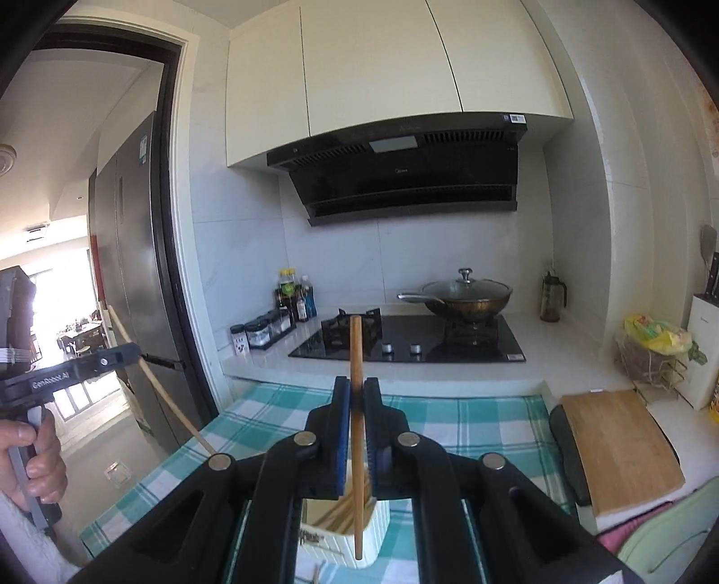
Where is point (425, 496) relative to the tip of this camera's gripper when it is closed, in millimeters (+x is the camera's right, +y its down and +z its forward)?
(16, 9, -74)

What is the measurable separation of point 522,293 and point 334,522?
110.5cm

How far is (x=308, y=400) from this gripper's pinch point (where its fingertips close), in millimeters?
650

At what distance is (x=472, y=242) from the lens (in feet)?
3.461

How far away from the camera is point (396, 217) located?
1.126 m

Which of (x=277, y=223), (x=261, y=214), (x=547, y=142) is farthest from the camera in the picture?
(x=277, y=223)

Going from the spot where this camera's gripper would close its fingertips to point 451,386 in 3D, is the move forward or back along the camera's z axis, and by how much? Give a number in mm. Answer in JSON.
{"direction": "forward", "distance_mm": 516}

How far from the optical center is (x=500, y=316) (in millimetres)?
1007

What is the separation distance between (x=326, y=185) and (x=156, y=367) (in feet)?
3.630

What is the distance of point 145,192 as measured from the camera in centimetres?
75.3

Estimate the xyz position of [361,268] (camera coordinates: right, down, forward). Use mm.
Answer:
(28, -191, 1243)

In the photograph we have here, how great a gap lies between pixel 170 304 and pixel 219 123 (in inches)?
28.53

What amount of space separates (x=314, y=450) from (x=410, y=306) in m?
1.165

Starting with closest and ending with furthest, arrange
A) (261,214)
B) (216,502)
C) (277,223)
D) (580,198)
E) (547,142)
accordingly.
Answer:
(216,502), (580,198), (547,142), (261,214), (277,223)

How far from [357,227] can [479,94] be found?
0.769m

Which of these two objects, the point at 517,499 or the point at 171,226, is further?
the point at 171,226

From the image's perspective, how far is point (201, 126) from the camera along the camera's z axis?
2.400 ft

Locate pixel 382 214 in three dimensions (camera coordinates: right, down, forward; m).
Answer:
(0.111, -0.388, 1.061)

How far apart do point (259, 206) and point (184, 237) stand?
44.6 centimetres

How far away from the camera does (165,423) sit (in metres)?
1.192

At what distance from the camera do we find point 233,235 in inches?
38.30

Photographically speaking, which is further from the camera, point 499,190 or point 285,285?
point 285,285

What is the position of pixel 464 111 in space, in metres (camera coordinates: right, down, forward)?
(0.321, -0.583, 0.605)

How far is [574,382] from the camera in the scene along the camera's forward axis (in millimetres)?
502

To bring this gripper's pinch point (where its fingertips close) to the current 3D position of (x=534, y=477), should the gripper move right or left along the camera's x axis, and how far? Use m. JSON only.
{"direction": "right", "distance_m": 0.325}

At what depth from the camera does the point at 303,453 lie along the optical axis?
7.2 centimetres

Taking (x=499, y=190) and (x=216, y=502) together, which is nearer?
(x=216, y=502)
